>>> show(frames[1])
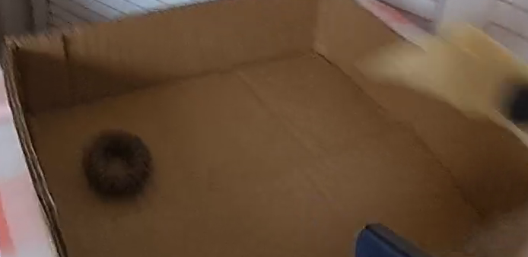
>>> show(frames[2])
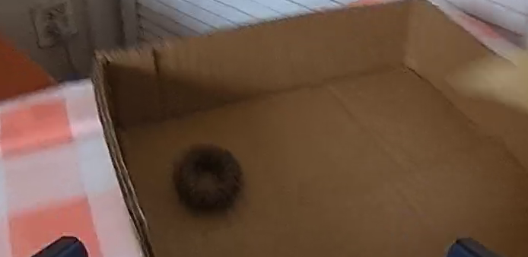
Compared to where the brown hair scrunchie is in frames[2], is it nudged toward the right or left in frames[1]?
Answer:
Left
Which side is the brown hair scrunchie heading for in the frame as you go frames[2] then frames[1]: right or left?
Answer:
Left
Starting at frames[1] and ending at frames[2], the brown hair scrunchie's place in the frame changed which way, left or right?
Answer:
Right
